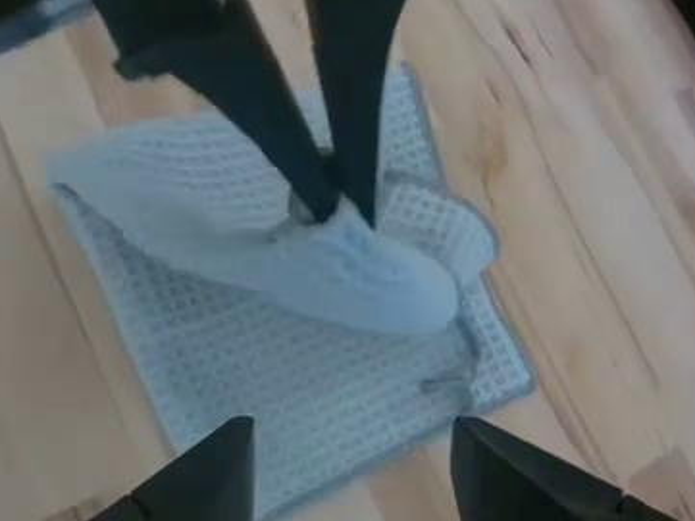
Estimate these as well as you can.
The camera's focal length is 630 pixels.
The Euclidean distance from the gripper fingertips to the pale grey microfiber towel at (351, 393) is 18.7 cm.
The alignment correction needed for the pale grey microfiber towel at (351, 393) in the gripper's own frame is 1.5 cm right and 7.6 cm down.
